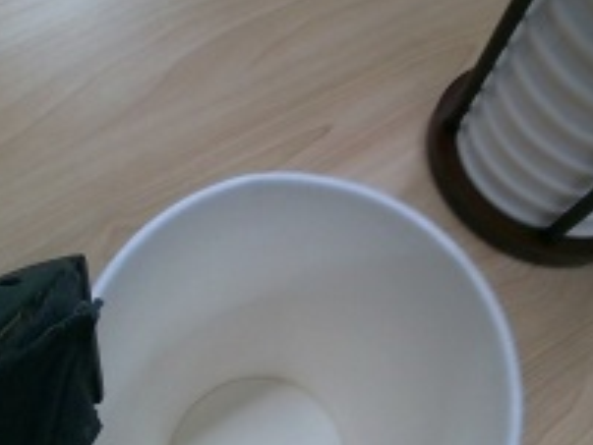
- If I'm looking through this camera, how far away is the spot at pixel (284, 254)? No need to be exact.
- 161 millimeters
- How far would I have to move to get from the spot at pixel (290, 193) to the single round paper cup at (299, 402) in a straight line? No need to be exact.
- 107 millimeters
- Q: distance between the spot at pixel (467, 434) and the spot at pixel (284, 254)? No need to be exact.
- 61 millimeters
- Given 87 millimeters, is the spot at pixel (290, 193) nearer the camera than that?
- no
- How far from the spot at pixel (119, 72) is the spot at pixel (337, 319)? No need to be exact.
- 170 millimeters
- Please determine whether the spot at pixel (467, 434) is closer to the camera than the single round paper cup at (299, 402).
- yes
